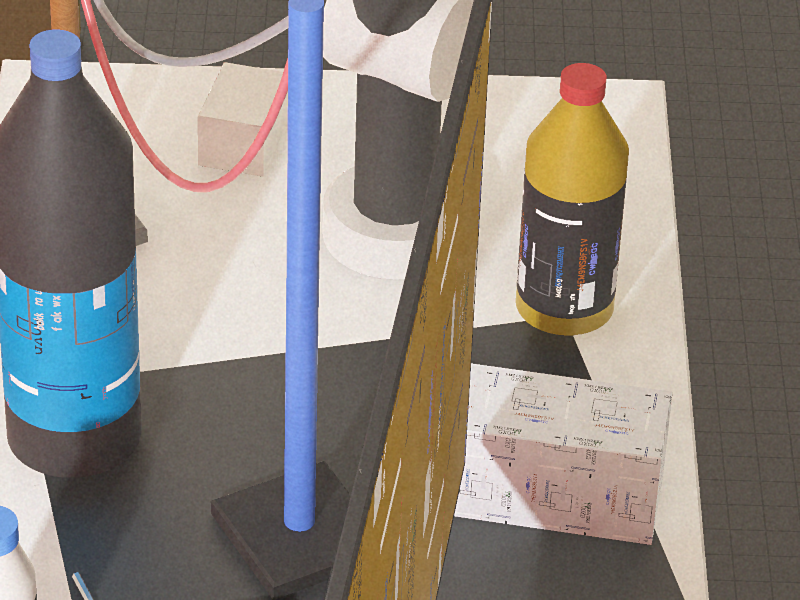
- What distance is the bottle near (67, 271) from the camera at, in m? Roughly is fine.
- 1.9 metres
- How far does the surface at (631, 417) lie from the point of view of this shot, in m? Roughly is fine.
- 2.0 metres
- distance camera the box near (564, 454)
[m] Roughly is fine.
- 2.0 metres
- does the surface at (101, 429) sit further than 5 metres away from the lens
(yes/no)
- no
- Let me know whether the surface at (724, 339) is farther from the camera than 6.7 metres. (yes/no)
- no
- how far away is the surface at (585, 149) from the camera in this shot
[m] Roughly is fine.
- 2.1 metres
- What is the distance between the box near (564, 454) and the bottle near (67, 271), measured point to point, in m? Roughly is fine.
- 0.3 metres
